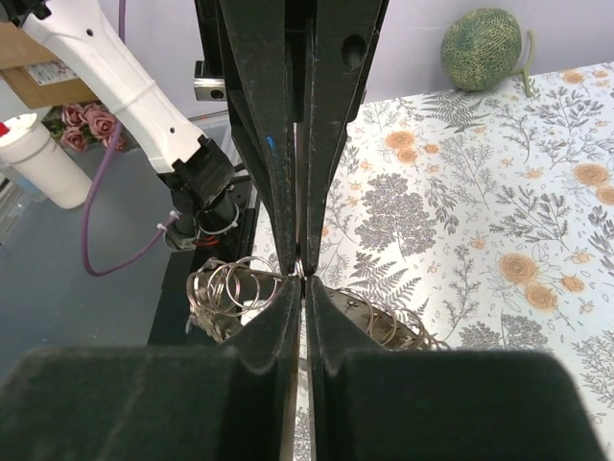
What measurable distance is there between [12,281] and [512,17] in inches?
35.64

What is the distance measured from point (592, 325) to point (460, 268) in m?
0.138

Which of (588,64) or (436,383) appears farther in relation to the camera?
(588,64)

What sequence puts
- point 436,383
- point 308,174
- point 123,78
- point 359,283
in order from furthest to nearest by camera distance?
point 359,283
point 123,78
point 308,174
point 436,383

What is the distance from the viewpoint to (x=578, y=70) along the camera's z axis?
61.8 cm

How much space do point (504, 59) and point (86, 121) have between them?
2.565 ft

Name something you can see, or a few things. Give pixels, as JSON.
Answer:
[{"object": "keyring", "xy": [223, 288]}]

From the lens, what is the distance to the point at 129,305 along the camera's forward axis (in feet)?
1.754

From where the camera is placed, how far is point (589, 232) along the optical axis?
439 millimetres

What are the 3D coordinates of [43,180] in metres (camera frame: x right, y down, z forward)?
(-0.462, -0.096, 0.653)

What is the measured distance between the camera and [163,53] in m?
0.698

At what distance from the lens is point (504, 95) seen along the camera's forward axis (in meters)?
0.621

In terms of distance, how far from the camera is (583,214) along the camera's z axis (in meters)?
0.456

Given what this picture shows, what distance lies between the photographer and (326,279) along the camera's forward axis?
48.5cm

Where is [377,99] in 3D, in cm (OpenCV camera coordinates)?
(14.0, -27.0, 75.2)

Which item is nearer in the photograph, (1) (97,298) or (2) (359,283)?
(2) (359,283)

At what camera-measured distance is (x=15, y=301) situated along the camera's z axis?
1.956 ft

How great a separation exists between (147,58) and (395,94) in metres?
0.482
